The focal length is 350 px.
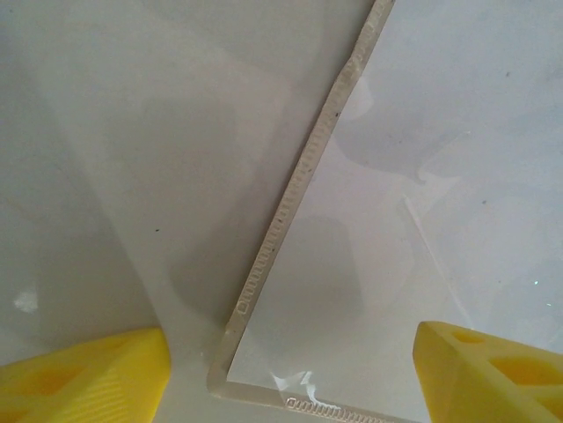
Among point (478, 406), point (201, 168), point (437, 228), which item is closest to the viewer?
point (478, 406)

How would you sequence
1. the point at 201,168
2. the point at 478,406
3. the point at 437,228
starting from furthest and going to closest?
the point at 437,228 → the point at 201,168 → the point at 478,406

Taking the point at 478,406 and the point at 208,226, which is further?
the point at 208,226

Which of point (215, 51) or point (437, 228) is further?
point (437, 228)

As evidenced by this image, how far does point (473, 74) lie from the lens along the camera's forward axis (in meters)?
0.101

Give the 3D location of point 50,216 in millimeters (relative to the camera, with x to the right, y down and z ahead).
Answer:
(-52, 1, 77)

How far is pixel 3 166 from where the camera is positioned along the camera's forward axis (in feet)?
0.240

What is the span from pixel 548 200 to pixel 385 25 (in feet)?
0.276

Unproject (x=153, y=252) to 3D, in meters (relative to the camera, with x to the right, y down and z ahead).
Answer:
(-0.032, 0.010, 0.085)

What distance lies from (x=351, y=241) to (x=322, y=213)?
1.3cm

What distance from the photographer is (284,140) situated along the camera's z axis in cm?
8.9

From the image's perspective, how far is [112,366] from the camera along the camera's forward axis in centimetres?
6.9

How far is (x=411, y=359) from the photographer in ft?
0.378

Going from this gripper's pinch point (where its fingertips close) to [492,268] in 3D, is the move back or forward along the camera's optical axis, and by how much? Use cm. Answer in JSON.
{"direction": "forward", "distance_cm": 2.4}

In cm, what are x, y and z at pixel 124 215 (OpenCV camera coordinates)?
(-3.7, 0.1, 8.2)

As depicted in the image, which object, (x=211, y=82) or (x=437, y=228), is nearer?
(x=211, y=82)

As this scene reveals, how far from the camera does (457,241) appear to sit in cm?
11.1

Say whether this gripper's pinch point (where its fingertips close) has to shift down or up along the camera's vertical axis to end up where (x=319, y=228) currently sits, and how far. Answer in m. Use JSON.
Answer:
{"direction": "up", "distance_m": 0.030}

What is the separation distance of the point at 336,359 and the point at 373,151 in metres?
0.064

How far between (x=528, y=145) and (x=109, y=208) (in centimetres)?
12.6

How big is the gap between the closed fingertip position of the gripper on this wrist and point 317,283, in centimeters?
1.8

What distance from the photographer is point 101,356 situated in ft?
0.236

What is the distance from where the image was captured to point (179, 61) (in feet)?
0.258

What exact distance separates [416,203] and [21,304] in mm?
106

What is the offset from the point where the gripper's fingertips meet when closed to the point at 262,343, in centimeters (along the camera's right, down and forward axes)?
(-0.7, 0.3, 0.5)

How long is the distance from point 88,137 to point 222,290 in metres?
0.049

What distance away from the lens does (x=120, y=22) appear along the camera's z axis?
0.074 metres
